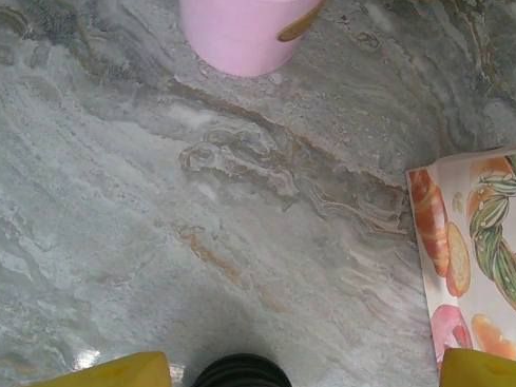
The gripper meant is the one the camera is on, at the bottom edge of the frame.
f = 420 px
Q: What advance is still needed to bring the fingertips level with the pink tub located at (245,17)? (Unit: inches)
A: Roughly 8.2 inches
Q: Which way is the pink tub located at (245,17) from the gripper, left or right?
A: Left
